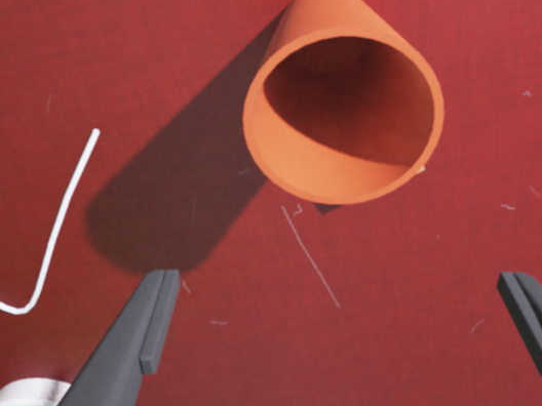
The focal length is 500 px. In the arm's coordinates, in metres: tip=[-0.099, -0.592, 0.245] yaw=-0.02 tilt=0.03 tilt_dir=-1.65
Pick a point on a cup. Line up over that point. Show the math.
Cup: at (341, 103)
Spot straight below the gripper: (310, 21)
Offset right in the image ≈ 0.015 m
Offset up in the image ≈ -0.031 m
Image right, in the arm's axes = (cos(yaw), sin(yaw)) = (cos(-0.02), sin(-0.02)) = (1.000, -0.020)
Image up, in the arm's axes = (-sin(yaw), cos(yaw)) = (0.020, 1.000)
Move = offset right × image right + offset up × image up = 0.015 × (1.000, -0.020) + (-0.031) × (0.020, 1.000) = (0.014, -0.031) m
New position = tip + move = (-0.099, -0.592) + (0.014, -0.031) = (-0.085, -0.623) m
Length of the move = √(0.014² + (-0.031)²) = 0.034 m
Lined up to begin with (within 0.02 m)? 0.034 ≥ 0.02, so no
